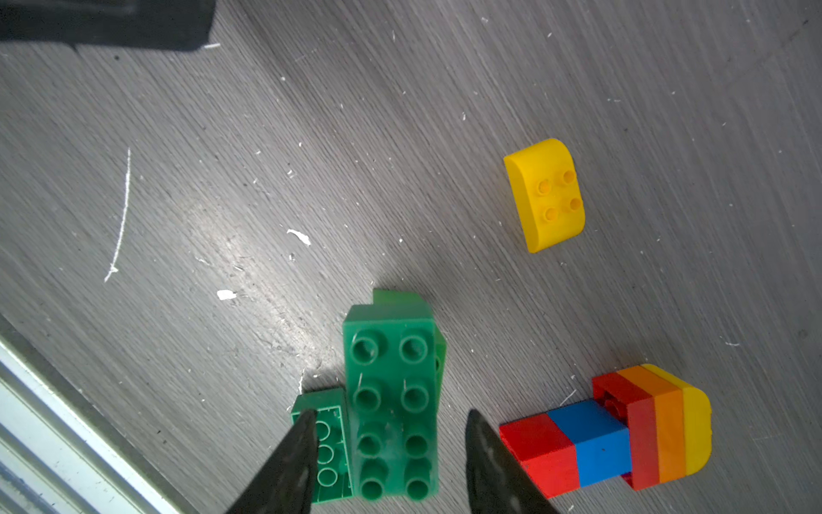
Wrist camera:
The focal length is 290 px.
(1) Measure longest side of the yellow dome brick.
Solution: 6 cm.
